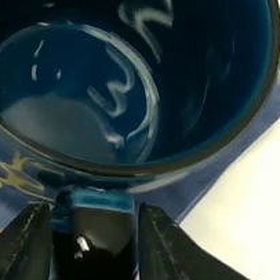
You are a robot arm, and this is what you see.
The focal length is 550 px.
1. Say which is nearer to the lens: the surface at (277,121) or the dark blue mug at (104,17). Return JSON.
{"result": "dark blue mug at (104,17)"}
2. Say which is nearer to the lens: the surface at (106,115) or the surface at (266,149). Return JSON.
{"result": "surface at (106,115)"}
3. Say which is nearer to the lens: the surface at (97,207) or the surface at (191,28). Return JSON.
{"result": "surface at (97,207)"}
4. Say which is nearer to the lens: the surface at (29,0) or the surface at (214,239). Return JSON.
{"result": "surface at (29,0)"}
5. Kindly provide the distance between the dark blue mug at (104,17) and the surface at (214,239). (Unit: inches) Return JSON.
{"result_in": 3.7}
